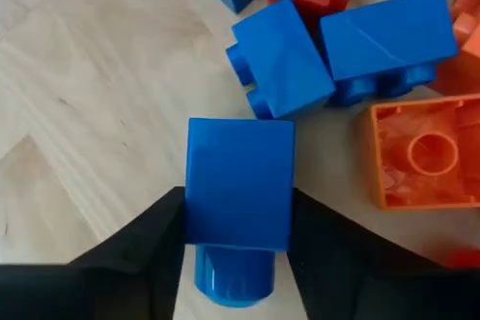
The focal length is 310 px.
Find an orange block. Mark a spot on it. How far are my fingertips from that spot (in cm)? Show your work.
Where the fingertips would meet: pixel (237, 203), depth ≈ 11.0 cm
Orange block: pixel (430, 141), depth ≈ 9.7 cm
Forward = object depth - fingertip depth = 9.7 - 11.0 = -1.3 cm
Right of the fingertips ≈ 5.9 cm
Down from the fingertips ≈ -2.1 cm
Distance = √(forward² + right² + down²) = √((-1.3)² + 5.9² + (-2.1)²) = 6.4 cm
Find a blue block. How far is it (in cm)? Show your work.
Pixel: (275, 59)
Opposite edges: (253, 15), (301, 111)
Apparent size = √((301 - 253)² + (111 - 15)²) = 107 px
Real size ≈ 3.3 cm
Distance from the camera = focal length × real size / apparent size = 310 × 3.3 / 107 = 9.6 cm
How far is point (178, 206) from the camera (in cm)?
8.7
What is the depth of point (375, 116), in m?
0.094
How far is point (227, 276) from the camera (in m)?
0.096
